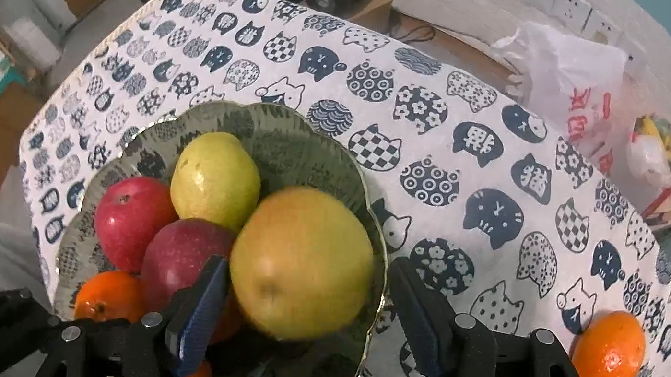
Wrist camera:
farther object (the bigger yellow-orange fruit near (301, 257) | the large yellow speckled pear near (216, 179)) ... The large yellow speckled pear.
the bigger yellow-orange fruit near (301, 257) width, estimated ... 5.8 centimetres.
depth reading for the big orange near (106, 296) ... 14.4 centimetres.
